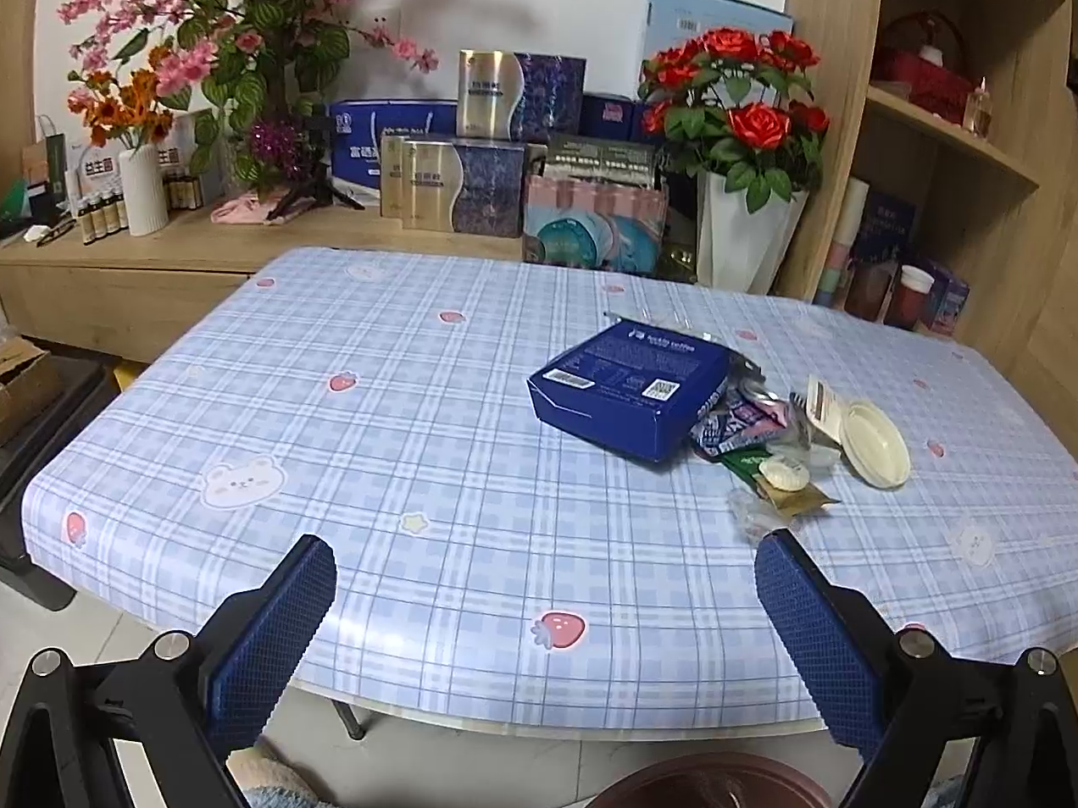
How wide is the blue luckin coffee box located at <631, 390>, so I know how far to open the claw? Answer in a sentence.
The blue luckin coffee box located at <631, 390> measures 13.3 cm across.
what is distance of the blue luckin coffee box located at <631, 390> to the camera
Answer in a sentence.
The blue luckin coffee box located at <631, 390> has a depth from the camera of 39.1 cm.
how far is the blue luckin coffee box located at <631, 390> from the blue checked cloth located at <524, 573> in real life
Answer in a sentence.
A straight line from the blue checked cloth located at <524, 573> to the blue luckin coffee box located at <631, 390> would be 16.1 cm long.
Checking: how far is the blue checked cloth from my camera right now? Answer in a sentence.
The distance between the lens and the blue checked cloth is 30.4 cm.
